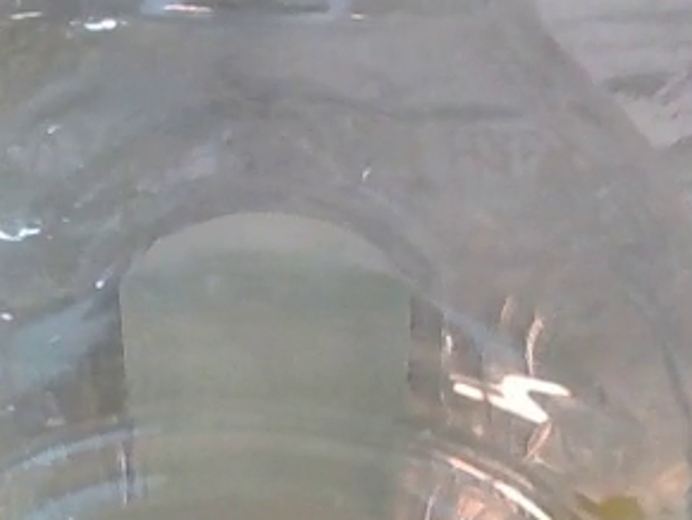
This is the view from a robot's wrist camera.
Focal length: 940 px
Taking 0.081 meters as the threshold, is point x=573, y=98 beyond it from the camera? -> yes
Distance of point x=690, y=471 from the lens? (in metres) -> 0.151 meters
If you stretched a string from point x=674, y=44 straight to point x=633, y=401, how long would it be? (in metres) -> 0.055 meters
